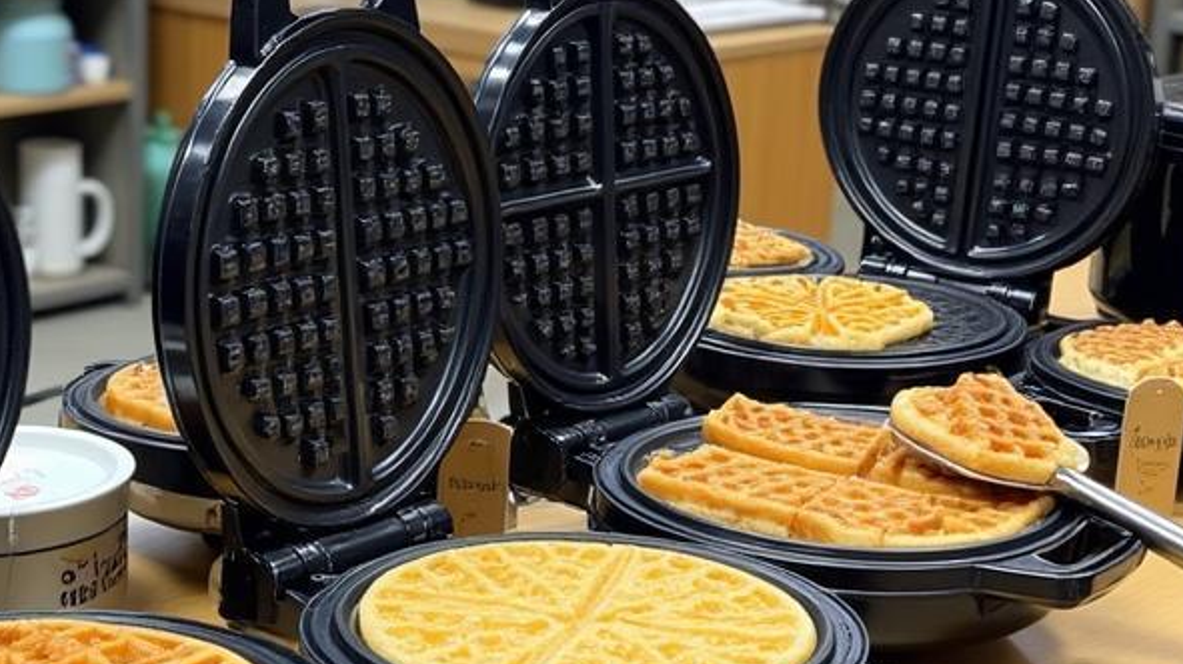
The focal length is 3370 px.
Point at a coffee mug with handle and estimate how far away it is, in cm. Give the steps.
Location: (63, 207)
Opposite edges: (47, 139), (77, 275)
Size in pixels = √((77 - 47)² + (275 - 139)²) = 139 px
Physical size ≈ 12.3 cm
Depth = focal length · physical size / size in pixels = 3370 · 12.3 / 139 = 298.2 cm
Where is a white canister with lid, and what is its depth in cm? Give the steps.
Location: (53, 523)
Opposite edges: (13, 609), (95, 435)
Size in pixels = √((95 - 13)² + (609 - 435)²) = 192 px
Physical size ≈ 7.9 cm
Depth = focal length · physical size / size in pixels = 3370 · 7.9 / 192 = 138.7 cm
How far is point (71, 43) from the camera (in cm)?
295.7
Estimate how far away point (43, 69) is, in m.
2.92
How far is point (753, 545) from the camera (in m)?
1.38
